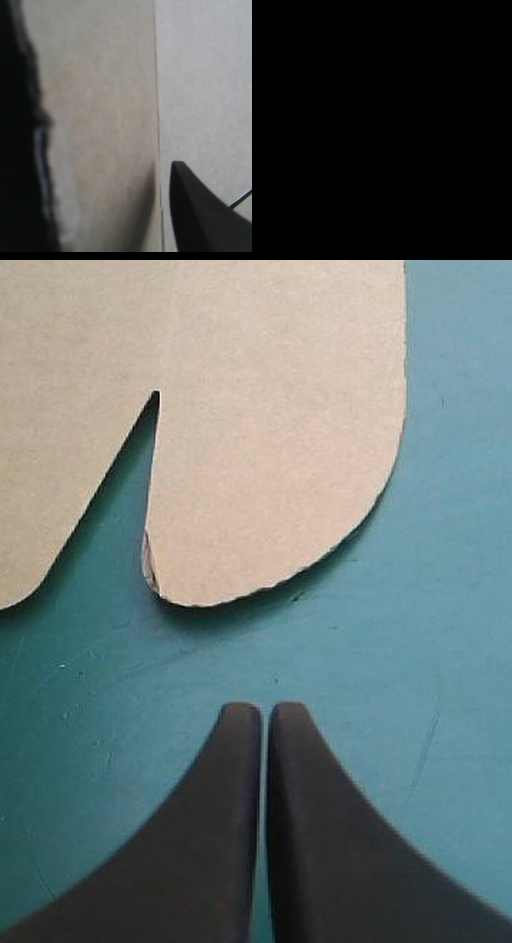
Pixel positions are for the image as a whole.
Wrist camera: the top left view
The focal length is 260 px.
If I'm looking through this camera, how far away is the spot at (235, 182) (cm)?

20.6 cm

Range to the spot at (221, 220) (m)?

0.072 m

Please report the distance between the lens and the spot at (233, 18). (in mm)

150 mm

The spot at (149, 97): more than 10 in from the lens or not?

no

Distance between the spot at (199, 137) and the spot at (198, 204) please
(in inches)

3.4 in

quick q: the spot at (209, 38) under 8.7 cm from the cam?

no

